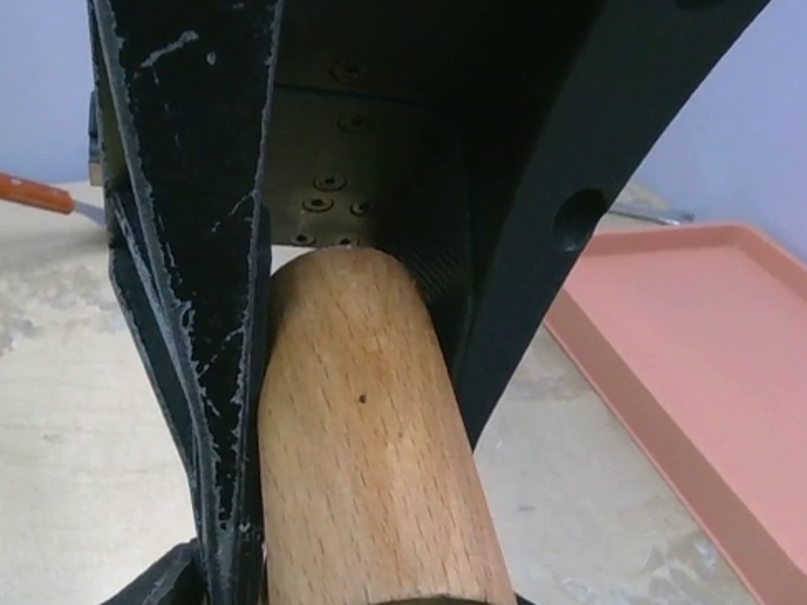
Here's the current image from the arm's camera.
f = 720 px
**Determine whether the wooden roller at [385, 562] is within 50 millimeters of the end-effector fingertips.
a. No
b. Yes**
a. No

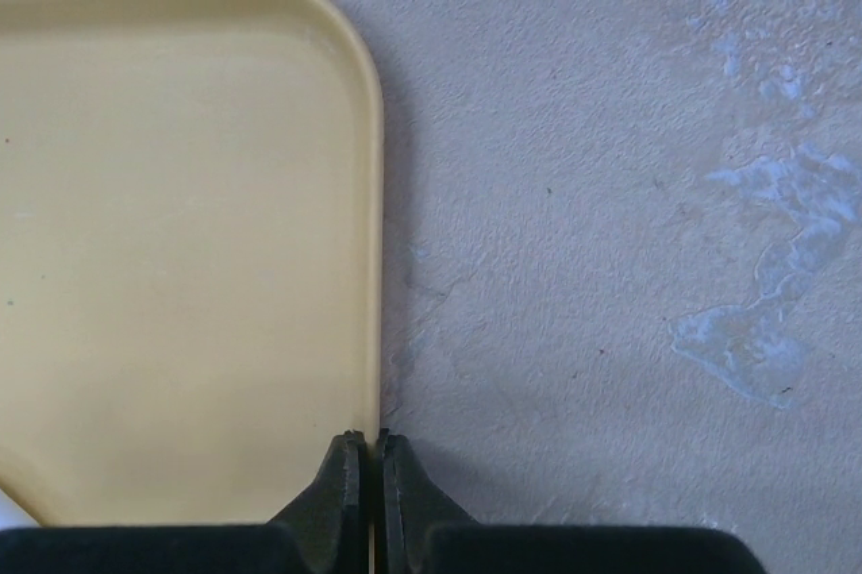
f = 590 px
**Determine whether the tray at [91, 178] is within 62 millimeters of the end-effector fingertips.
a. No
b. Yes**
a. No

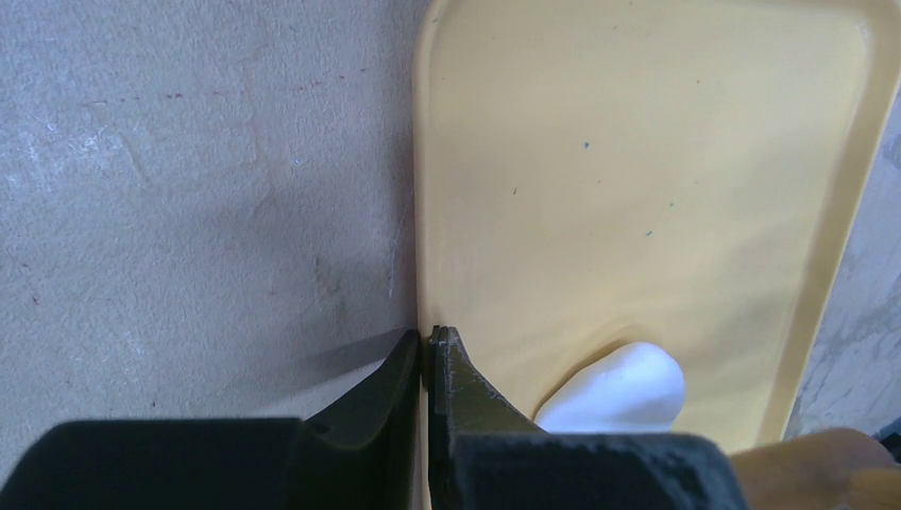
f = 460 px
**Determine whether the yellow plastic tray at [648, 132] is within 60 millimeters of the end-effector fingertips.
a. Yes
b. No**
b. No

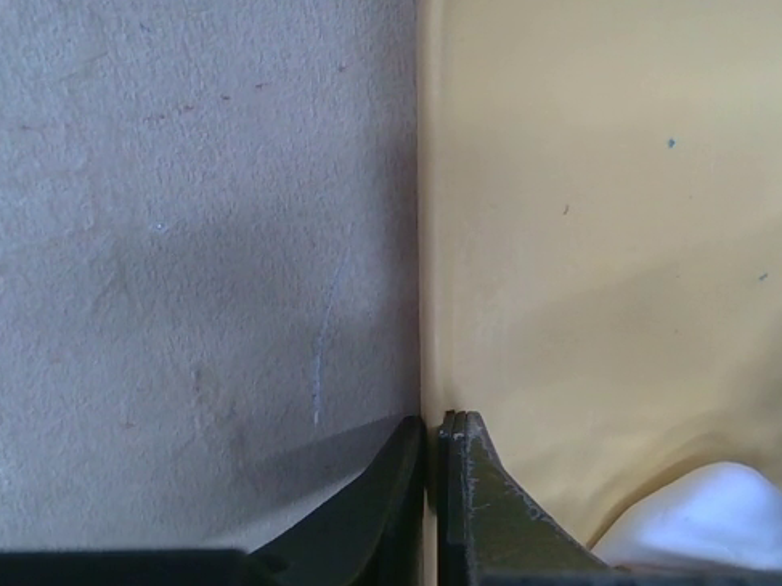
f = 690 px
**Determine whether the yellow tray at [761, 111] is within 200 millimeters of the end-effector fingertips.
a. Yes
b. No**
a. Yes

